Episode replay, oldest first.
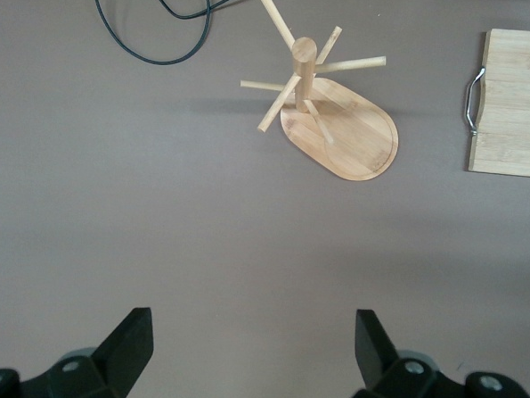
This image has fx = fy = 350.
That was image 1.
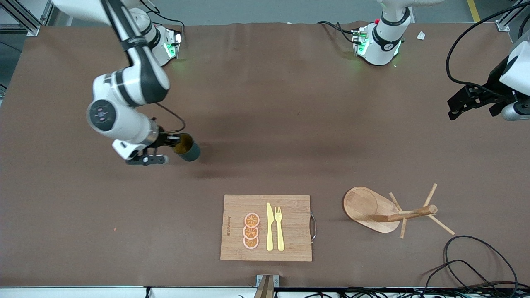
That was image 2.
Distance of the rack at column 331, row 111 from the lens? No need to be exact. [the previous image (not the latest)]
~604 millimeters.
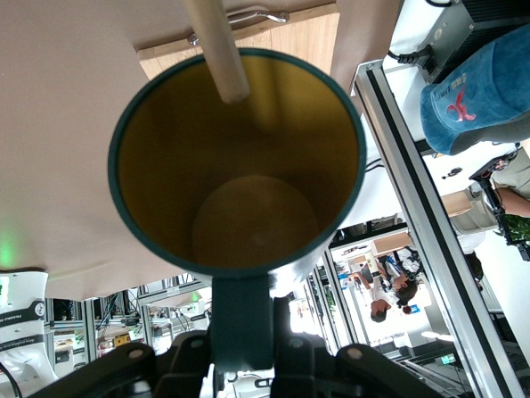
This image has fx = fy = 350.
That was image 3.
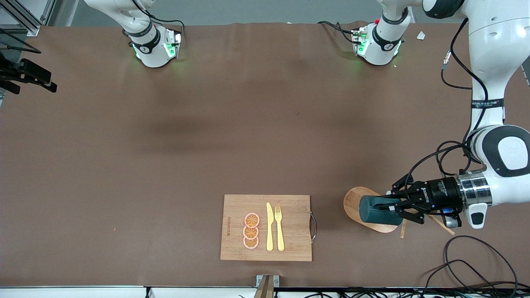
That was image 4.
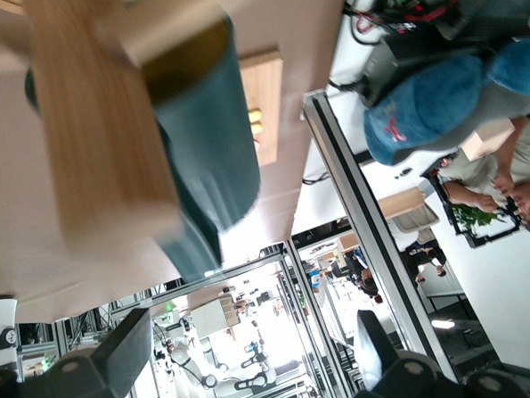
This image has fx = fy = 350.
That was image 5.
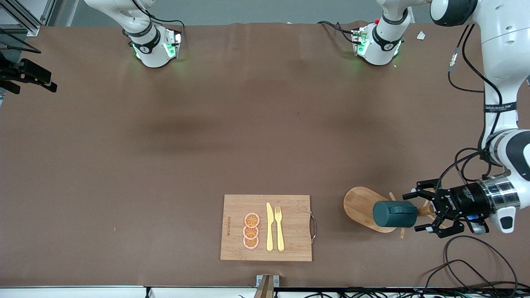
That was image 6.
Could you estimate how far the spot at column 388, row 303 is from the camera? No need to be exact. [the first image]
~628 millimeters.
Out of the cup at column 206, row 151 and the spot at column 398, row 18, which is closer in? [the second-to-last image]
The cup at column 206, row 151.
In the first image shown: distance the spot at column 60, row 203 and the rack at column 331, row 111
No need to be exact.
~543 millimeters.
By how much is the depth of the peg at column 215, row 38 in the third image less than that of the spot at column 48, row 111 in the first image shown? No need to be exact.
558 millimeters.
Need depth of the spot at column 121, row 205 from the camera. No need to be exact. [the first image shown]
~663 millimeters.
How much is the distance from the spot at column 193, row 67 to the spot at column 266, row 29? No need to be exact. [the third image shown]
~317 millimeters.
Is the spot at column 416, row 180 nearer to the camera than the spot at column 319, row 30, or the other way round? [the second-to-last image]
The spot at column 319, row 30.
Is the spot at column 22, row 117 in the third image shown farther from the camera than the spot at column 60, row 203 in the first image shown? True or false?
False.
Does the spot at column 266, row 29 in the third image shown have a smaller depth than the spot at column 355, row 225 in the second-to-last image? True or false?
True.
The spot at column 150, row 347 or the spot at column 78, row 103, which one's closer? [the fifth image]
The spot at column 78, row 103.
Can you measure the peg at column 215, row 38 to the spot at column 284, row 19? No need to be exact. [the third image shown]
~331 millimeters.
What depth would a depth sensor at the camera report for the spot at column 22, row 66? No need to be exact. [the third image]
~380 millimeters.
